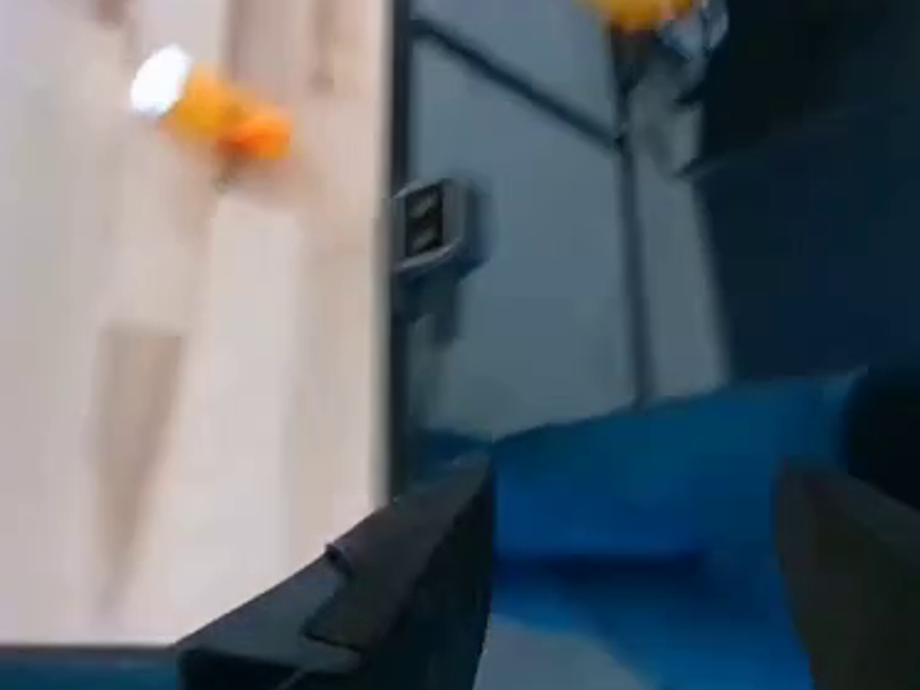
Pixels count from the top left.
What is the lateral distance, with direction, from the gripper tips to the white cap, in cm? Roughly is fine. Don't use digits.
Answer: left eighteen centimetres
To aim the TCP right at the white cap, is that up or down in the image?
Answer: up
how far in front of the tool tip is the white cap, along the approach
(in cm) Roughly is fine. Don't use digits.
Answer: twenty-six centimetres
